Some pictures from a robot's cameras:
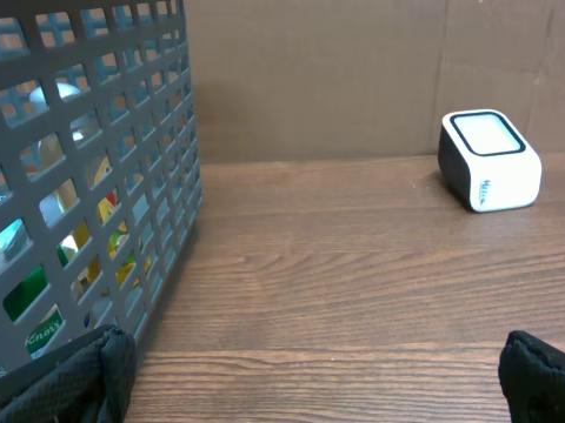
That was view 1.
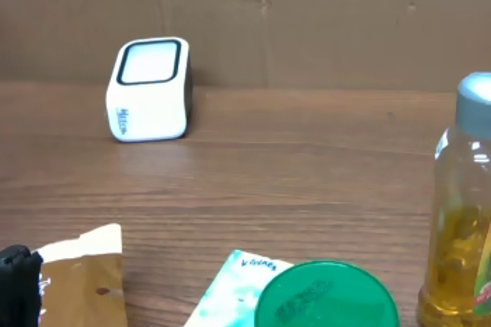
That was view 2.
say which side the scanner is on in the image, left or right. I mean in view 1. Right
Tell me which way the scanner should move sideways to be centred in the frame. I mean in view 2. Right
